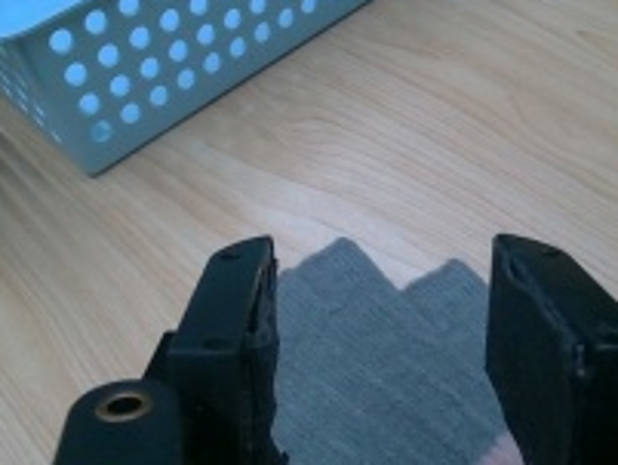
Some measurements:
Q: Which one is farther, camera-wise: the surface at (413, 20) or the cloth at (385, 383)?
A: The surface at (413, 20)
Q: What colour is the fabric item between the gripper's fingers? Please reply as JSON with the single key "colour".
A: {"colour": "grey"}
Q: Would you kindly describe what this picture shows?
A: Two black gripper fingers are positioned around a piece of grey fabric on a light wood-grain surface, with part of a plastic basket with round holes visible at the top left.
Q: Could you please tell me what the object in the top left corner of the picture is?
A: A plastic basket with round holes
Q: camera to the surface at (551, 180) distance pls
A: About 279 millimetres
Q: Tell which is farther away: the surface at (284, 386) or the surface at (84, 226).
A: The surface at (84, 226)
